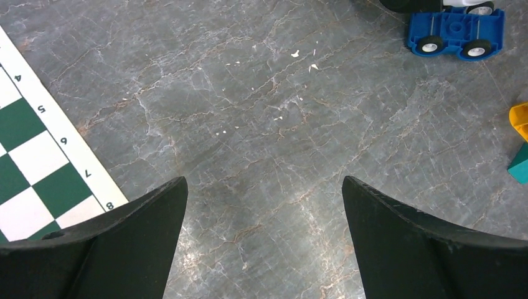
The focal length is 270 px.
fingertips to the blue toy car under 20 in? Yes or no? Yes
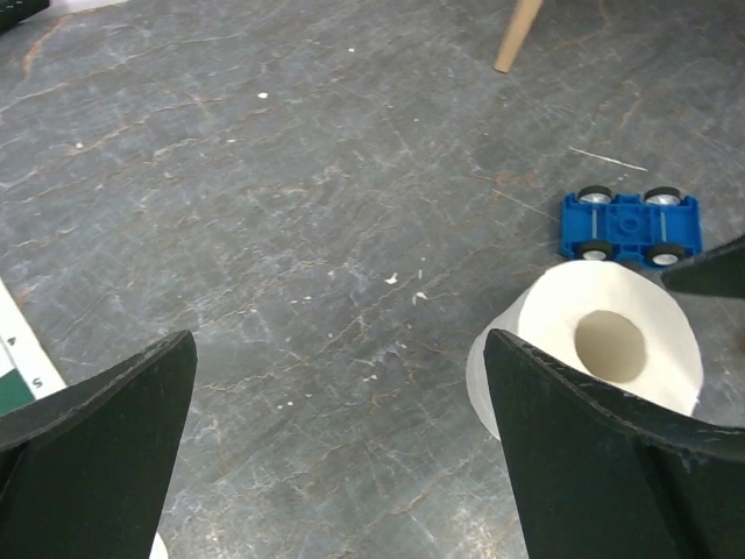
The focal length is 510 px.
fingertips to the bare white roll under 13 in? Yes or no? Yes
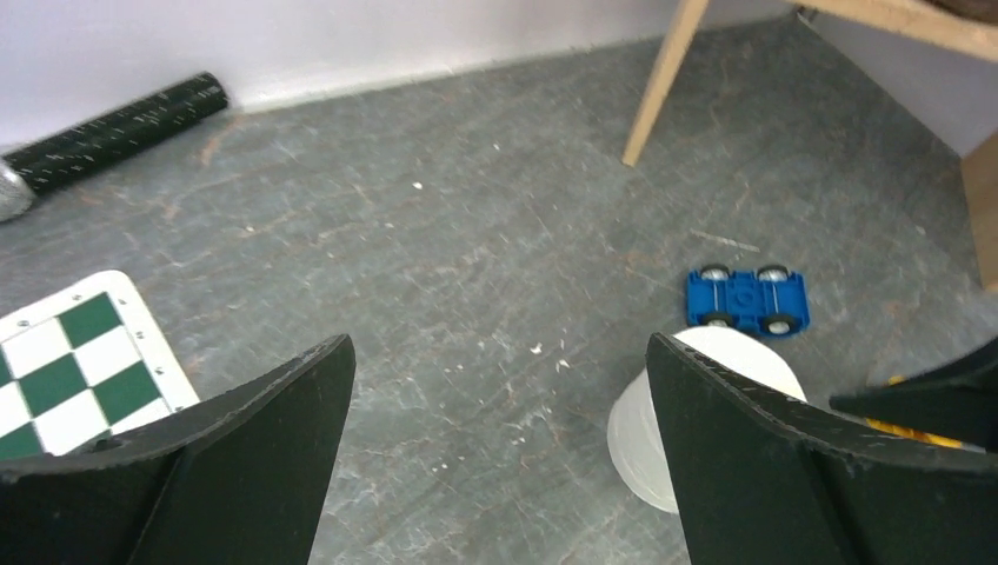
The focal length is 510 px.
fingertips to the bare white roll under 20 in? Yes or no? Yes
